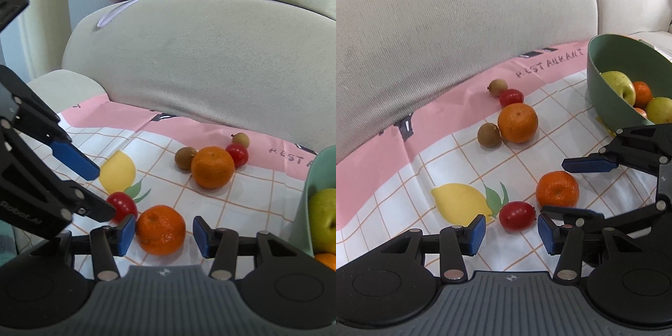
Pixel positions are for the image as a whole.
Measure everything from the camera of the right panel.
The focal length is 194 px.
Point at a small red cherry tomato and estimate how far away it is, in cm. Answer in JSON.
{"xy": [516, 215], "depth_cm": 17.2}
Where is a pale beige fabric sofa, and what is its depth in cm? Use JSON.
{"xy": [432, 65], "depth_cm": 26.2}
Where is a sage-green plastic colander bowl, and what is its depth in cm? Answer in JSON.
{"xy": [600, 97], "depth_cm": 19.5}
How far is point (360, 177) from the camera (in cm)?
22.3
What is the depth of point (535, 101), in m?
0.257
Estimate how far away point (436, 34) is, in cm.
23.2
